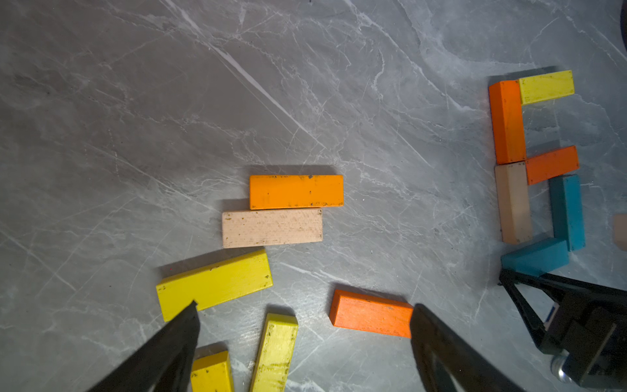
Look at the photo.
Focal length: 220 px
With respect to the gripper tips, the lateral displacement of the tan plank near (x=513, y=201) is twenty-four centimetres right.
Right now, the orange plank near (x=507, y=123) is thirty-one centimetres from the gripper tips.
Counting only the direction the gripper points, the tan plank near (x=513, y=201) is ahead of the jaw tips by sixteen centimetres.
